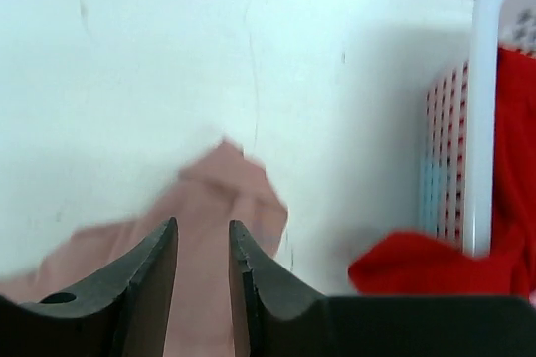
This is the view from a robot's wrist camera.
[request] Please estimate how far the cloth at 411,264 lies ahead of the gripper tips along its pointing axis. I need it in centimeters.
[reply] About 1.0 centimetres
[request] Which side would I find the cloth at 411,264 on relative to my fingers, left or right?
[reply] Right
